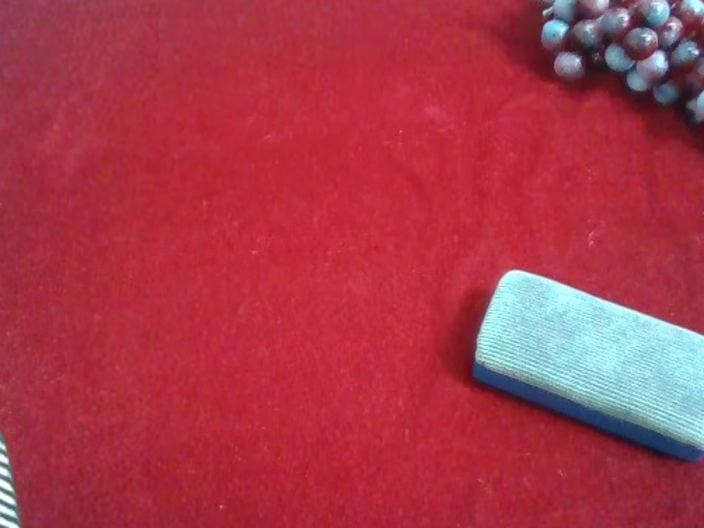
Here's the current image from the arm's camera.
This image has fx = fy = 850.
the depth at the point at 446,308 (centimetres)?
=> 43.1 cm
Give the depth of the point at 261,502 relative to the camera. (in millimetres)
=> 370 mm
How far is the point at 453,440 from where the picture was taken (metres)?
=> 0.391 m
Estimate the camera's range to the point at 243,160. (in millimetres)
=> 480 mm
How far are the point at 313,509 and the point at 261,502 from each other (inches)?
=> 0.9 in
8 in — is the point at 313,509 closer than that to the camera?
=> no
